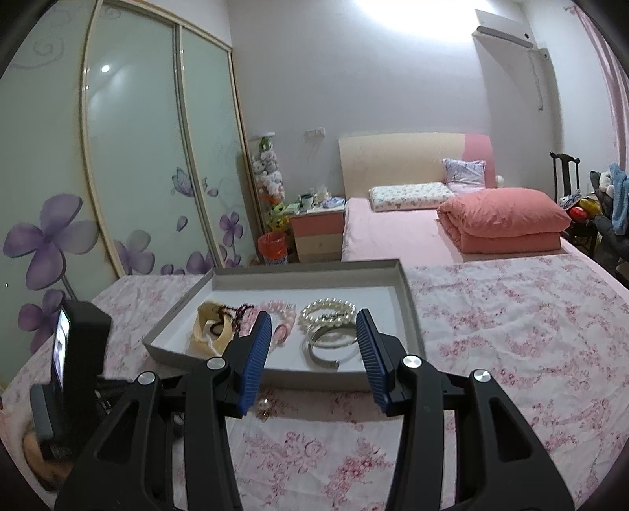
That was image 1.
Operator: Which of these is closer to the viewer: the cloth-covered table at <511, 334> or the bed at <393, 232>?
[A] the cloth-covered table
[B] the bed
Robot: A
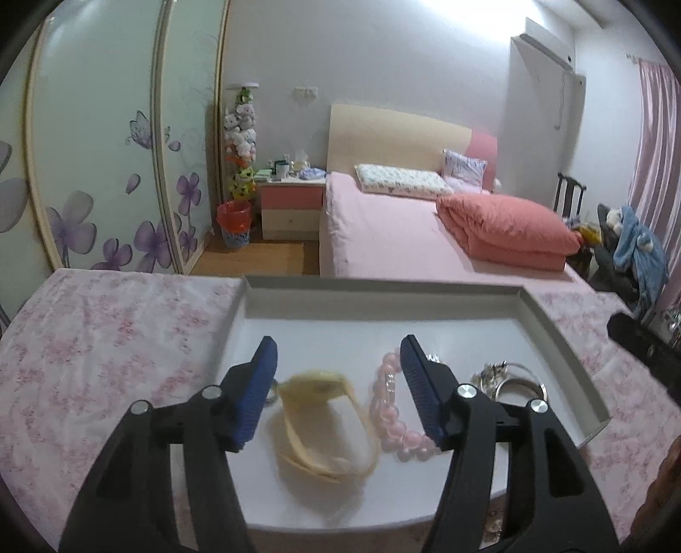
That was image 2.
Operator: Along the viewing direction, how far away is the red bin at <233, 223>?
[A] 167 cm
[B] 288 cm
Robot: A
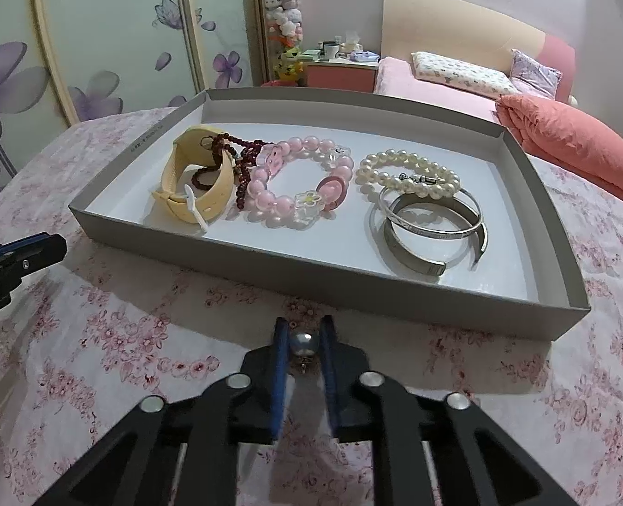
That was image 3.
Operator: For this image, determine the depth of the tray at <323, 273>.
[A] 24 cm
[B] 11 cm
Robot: B
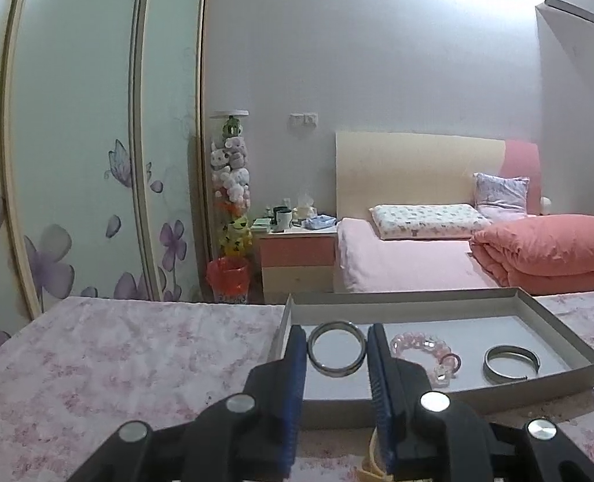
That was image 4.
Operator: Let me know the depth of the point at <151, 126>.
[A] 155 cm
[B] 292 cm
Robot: A
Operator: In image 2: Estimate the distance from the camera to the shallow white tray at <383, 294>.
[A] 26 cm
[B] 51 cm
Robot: A
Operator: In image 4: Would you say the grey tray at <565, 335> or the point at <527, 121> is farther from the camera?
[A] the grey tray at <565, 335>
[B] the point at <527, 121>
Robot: B
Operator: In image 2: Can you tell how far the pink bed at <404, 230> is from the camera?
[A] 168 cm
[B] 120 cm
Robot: B
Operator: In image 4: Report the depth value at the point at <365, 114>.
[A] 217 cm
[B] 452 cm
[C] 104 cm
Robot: A
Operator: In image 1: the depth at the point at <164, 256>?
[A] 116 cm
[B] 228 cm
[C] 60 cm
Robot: A
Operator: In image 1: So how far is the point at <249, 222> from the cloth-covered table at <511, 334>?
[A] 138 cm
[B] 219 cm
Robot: B
